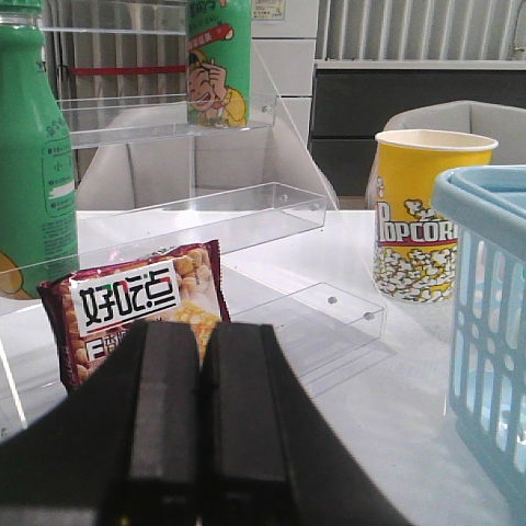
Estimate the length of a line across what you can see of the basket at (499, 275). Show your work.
Actual size: about 21.5 cm
Edges: (493, 166), (493, 480)
Size in the image = 480 - 166 = 314 px
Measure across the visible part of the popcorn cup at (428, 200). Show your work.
Actual size: about 19.8 cm
Edges: (417, 301), (437, 131)
Size in the image = sqrt((437 - 417)^2 + (301 - 131)^2) = 171 px
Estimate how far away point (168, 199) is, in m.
1.091
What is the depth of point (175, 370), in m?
0.097
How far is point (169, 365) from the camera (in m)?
0.099
